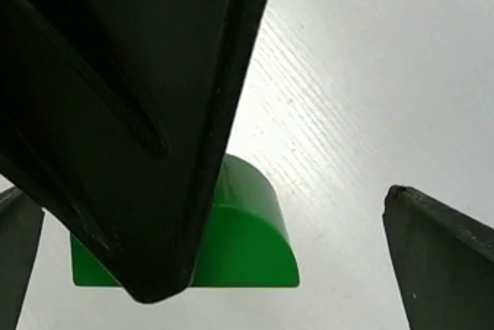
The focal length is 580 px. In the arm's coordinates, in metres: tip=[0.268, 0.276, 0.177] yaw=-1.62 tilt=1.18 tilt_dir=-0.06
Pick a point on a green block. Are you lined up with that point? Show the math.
Green block: pixel (245, 244)
Going straight down, the gripper lands at: (209, 197)
Error right in the image: about 0.008 m
Error up in the image: about -0.015 m
Image right, in the arm's axes = (cos(yaw), sin(yaw)) = (cos(-1.62), sin(-1.62)) = (-0.049, -0.999)
Image up, in the arm's axes = (-sin(yaw), cos(yaw)) = (0.999, -0.049)
Move = error right * image right + error up * image up = 0.008 * (-0.049, -0.999) + (-0.015) * (0.999, -0.049) = (-0.015, -0.007) m
Target = tip + move = (0.268, 0.276) + (-0.015, -0.007) = (0.253, 0.269) m
Length of the move = sqrt((-0.015)^2 + (-0.007)^2) = 0.017 m
Lined up (within 0.02 m)? 0.017 < 0.02, so yes
